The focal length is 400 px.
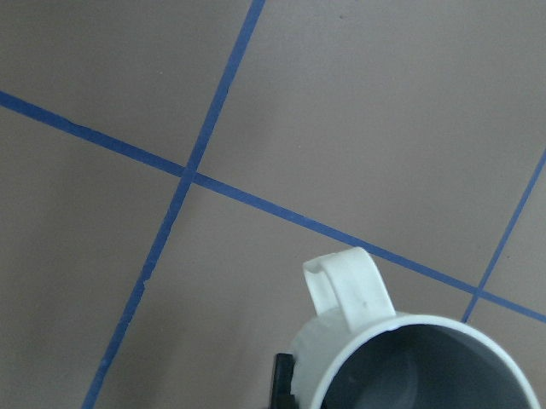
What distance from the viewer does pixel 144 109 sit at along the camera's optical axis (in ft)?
1.049

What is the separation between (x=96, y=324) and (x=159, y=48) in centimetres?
23.8

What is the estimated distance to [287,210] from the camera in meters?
0.384

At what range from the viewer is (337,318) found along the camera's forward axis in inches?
6.54

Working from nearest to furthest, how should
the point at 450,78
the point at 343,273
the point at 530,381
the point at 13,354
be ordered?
the point at 343,273 → the point at 13,354 → the point at 450,78 → the point at 530,381

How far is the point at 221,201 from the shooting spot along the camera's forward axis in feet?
1.178

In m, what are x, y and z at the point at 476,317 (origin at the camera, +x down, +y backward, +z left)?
(0.143, -0.511, -0.262)

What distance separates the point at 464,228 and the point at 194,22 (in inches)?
14.57

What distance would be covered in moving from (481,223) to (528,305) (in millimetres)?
166

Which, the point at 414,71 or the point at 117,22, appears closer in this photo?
the point at 117,22

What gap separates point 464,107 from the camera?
16.92 inches

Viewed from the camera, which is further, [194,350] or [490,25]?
[490,25]

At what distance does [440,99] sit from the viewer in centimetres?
41.6

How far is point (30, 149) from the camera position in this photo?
0.298 meters

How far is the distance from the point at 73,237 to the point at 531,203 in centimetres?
52.1

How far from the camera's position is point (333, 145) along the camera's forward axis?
0.385 m

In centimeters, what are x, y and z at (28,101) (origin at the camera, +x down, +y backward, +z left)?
(-7.7, -29.1, 18.0)

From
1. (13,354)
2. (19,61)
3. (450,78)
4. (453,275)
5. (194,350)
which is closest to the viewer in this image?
(19,61)

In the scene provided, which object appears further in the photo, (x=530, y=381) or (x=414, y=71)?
(x=530, y=381)

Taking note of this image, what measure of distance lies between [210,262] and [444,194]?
0.892 ft

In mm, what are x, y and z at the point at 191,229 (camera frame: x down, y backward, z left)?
(20, -355, 73)

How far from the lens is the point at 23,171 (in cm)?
30.0

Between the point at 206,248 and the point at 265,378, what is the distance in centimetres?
16.2
